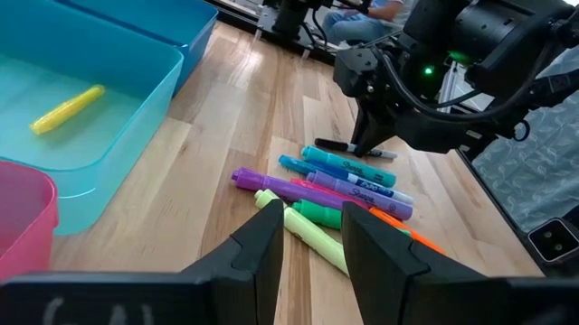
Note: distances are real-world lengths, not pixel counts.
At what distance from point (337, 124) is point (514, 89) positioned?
0.234 metres

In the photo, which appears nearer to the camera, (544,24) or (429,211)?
(544,24)

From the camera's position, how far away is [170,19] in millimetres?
425

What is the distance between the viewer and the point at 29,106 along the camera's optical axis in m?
0.246

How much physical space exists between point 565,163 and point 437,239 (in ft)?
7.400

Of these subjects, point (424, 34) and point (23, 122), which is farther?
point (424, 34)

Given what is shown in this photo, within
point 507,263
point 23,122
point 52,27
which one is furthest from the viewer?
point 507,263

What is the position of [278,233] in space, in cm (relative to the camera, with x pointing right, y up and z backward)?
(-0.4, -1.9, -8.1)

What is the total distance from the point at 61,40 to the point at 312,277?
1.023ft

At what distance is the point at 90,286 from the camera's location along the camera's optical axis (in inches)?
1.36

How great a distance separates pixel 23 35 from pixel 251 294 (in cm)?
35.5

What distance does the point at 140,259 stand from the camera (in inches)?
7.45

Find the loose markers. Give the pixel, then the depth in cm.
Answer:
[339,195], 30.8 cm

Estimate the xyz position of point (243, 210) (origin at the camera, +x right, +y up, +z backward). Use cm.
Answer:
(-4.1, -4.0, -25.4)

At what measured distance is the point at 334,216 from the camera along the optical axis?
275mm

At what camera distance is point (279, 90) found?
18.17 inches

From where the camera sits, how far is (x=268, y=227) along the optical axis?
0.080 meters

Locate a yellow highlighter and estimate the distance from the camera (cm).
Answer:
(66, 107), 24.5 cm

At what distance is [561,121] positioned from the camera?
6.489ft
